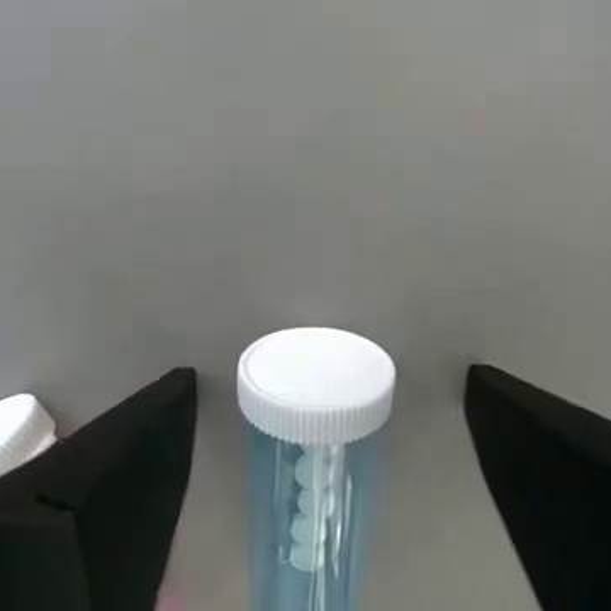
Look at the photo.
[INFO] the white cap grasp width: 1.0 inches.
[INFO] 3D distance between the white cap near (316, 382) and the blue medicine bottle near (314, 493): 1.0 inches.
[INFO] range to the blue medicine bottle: 4.0 inches.
